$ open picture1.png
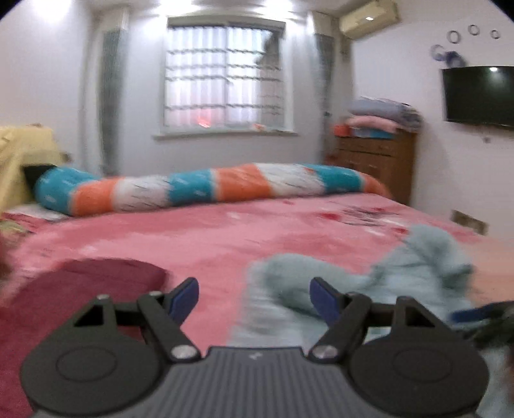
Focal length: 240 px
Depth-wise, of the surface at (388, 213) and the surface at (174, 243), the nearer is the surface at (174, 243).
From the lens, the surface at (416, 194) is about 161.4 cm away.
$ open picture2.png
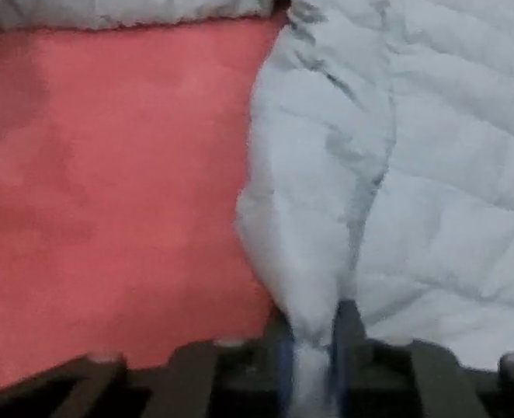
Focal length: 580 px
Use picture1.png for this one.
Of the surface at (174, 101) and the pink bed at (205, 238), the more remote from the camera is the surface at (174, 101).
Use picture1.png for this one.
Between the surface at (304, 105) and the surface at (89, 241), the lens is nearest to the surface at (89, 241).
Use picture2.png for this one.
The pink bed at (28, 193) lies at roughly 20.9 cm from the camera.
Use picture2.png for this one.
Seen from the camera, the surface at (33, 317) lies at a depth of 18.3 cm.
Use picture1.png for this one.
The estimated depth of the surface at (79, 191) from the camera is 87.5 cm.
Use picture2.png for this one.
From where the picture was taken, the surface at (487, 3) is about 28.6 cm away.
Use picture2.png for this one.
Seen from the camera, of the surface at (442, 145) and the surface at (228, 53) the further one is the surface at (228, 53).
